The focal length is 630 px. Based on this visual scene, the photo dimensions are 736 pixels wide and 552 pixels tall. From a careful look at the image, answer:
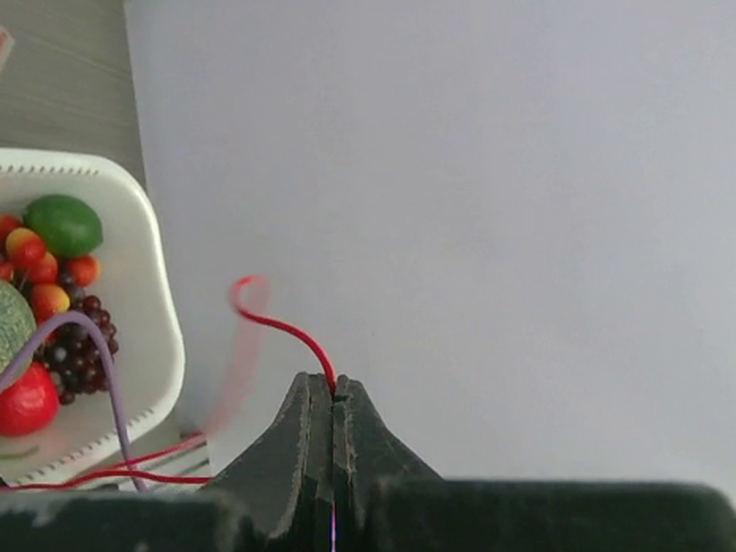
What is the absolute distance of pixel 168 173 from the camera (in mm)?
980

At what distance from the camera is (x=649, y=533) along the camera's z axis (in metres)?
0.032

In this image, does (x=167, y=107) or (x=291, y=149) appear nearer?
(x=291, y=149)

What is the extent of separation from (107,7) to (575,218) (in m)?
0.726

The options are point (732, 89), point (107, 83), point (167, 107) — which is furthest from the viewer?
point (167, 107)

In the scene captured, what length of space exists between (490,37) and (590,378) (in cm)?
45.0

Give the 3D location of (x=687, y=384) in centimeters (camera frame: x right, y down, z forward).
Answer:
(37.7, 12.9, 73.9)

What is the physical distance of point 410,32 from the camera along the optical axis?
0.855 meters

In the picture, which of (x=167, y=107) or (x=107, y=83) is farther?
(x=167, y=107)

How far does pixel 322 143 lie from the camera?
89.7cm

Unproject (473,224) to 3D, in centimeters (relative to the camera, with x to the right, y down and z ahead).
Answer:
(13.7, -6.6, 82.4)

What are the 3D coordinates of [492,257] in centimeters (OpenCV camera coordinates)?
(16.0, -2.3, 81.5)

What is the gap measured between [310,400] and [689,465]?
0.757 meters

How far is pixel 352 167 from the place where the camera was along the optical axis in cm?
88.2

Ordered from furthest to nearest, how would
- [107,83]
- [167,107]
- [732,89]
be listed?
1. [167,107]
2. [107,83]
3. [732,89]

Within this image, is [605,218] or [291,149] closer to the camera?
[605,218]

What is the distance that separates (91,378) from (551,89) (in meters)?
0.648

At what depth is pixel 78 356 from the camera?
2.206ft

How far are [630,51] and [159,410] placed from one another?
0.686 meters

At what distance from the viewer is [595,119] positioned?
775 mm

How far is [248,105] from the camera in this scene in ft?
3.072

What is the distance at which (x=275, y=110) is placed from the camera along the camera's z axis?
92.2cm

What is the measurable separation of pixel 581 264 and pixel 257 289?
1.494 ft
